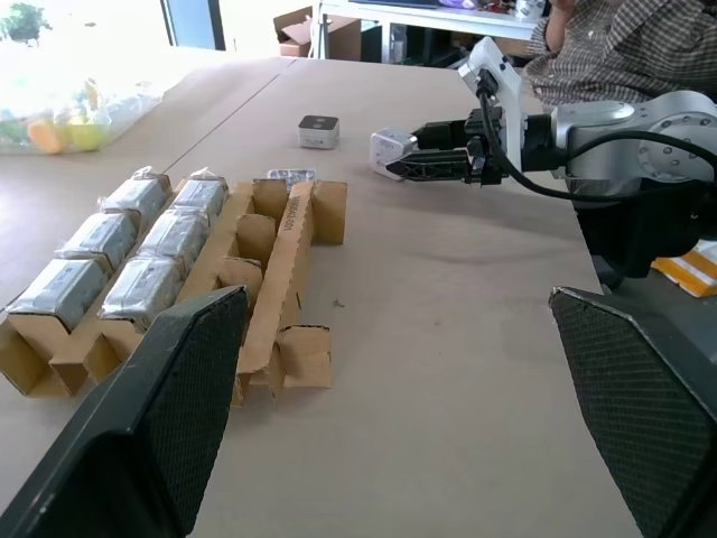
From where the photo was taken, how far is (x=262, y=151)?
0.460 meters

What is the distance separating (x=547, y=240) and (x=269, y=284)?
230 millimetres

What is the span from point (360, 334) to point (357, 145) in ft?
0.910

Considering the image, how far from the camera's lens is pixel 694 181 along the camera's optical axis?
1.056 ft

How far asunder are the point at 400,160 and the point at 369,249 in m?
0.103

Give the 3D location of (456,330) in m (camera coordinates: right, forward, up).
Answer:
(0.061, 0.272, -0.035)

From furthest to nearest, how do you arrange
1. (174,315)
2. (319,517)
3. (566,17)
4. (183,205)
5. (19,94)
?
(566,17) > (19,94) > (183,205) > (319,517) > (174,315)

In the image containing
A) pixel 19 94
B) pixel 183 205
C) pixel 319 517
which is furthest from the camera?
pixel 19 94

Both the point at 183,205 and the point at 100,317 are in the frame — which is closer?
the point at 100,317

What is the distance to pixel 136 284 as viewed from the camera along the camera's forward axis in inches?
9.05

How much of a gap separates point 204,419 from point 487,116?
0.318 meters

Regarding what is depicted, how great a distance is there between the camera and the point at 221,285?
0.252 metres

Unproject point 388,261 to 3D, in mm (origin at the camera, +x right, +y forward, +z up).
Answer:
(22, 325, 8)

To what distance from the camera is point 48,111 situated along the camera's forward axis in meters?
0.420

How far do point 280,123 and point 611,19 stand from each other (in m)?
0.715

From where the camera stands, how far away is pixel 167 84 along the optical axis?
0.582 m

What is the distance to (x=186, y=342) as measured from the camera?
0.070m

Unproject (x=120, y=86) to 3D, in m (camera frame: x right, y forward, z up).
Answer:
(-0.267, 0.490, 0.210)

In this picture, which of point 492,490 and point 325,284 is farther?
point 325,284

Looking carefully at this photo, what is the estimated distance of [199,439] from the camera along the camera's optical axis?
0.072 meters

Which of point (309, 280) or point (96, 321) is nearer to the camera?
point (96, 321)

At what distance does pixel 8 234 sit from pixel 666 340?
0.413 m

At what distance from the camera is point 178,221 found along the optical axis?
0.895ft
